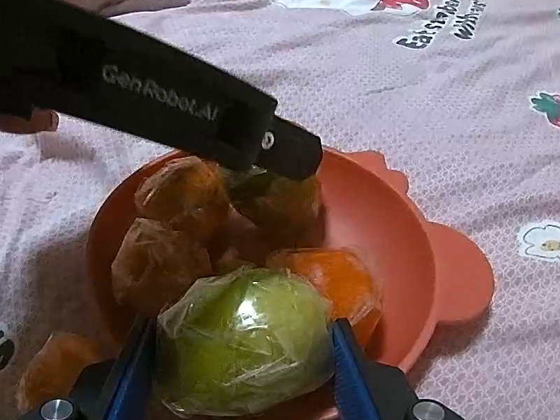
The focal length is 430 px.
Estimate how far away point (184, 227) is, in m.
0.172
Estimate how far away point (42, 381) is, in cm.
12.1
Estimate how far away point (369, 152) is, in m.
0.200
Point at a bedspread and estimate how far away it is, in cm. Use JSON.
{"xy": [542, 121], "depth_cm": 22.2}
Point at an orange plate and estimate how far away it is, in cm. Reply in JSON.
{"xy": [434, 275], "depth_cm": 13.9}
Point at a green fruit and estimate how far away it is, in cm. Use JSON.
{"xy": [244, 344], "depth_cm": 9.7}
